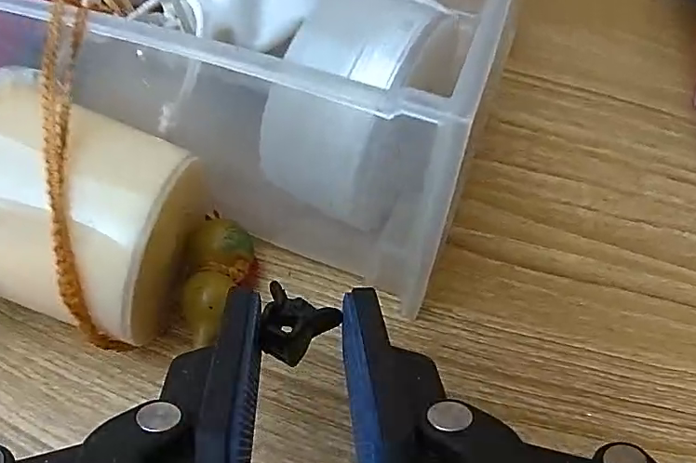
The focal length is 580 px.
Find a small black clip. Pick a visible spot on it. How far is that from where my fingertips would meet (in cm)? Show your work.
Where the fingertips would meet: pixel (300, 322), depth ≈ 12.9 cm
Small black clip: pixel (291, 322), depth ≈ 12.1 cm
Ahead = object depth - fingertip depth = 12.1 - 12.9 = -0.8 cm
Right of the fingertips ≈ -0.2 cm
Down from the fingertips ≈ -0.2 cm
Straight-line distance = √(ahead² + right² + down²) = √((-0.8)² + (-0.2)² + (-0.2)²) = 0.8 cm
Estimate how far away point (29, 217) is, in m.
0.120
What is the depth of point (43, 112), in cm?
12.6
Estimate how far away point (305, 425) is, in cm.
13.8
